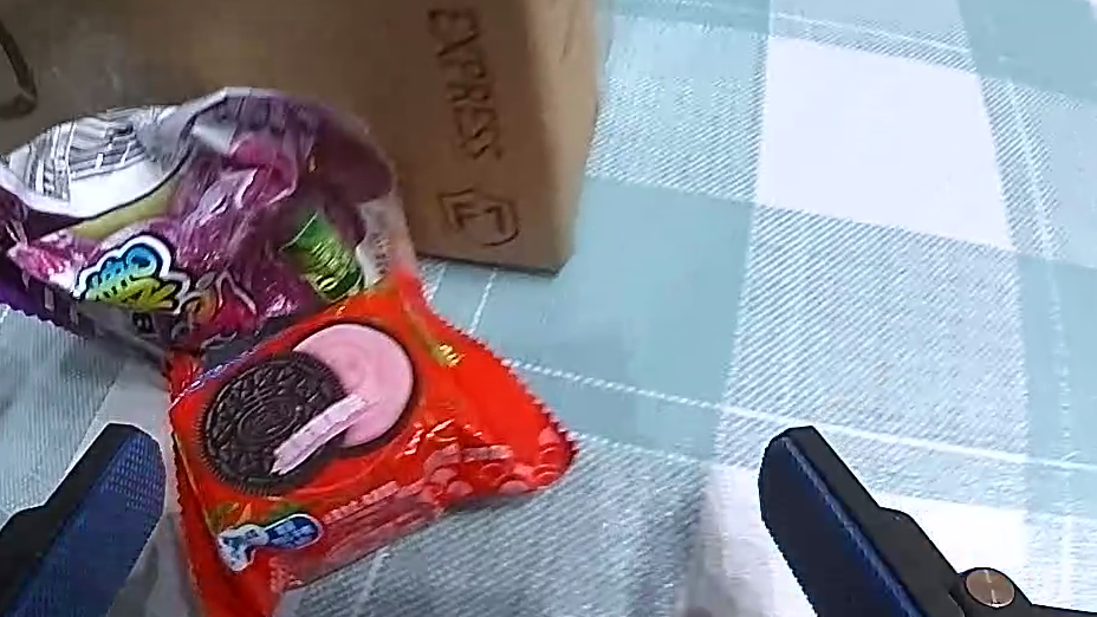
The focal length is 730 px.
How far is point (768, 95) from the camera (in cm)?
23.2
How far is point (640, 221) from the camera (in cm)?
20.8
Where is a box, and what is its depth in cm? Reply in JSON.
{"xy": [437, 4], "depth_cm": 13.4}
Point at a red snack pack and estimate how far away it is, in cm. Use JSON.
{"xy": [319, 441], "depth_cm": 14.8}
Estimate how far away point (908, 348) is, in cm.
16.6
